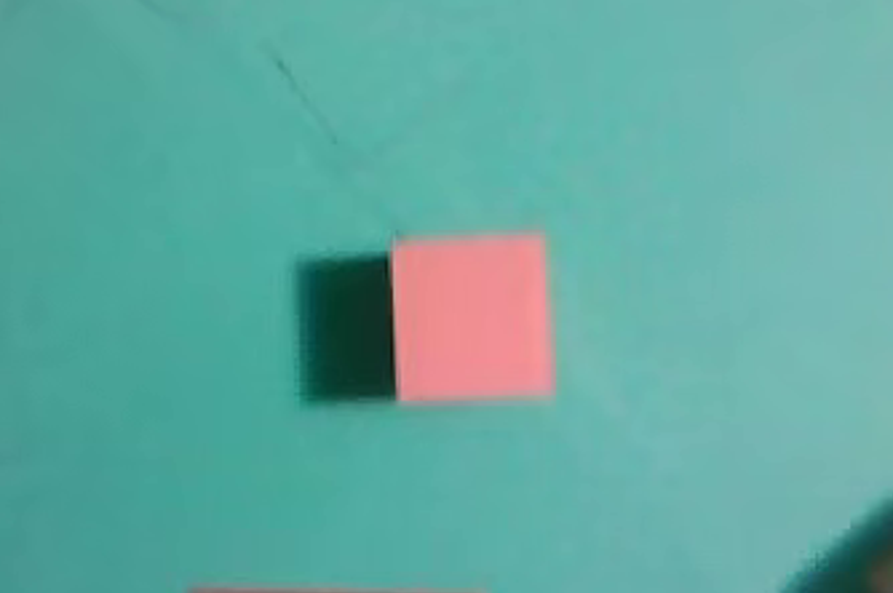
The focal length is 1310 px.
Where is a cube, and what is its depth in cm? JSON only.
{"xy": [471, 295], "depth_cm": 25.1}
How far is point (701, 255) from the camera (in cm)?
28.5
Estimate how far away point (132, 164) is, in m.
0.280
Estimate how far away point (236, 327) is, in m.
0.280
